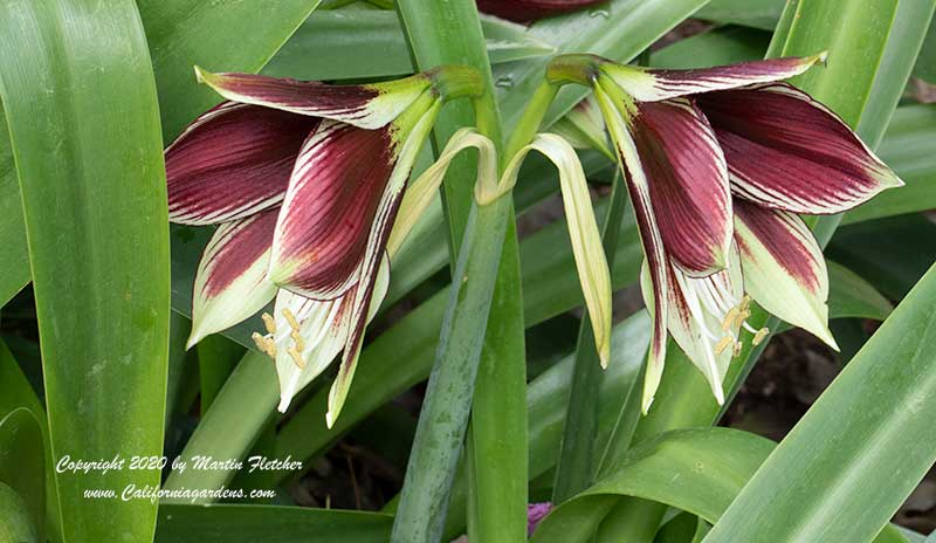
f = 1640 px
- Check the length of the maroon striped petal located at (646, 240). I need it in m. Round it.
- 0.11 metres
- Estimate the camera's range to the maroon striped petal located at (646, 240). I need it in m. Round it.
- 0.56 metres
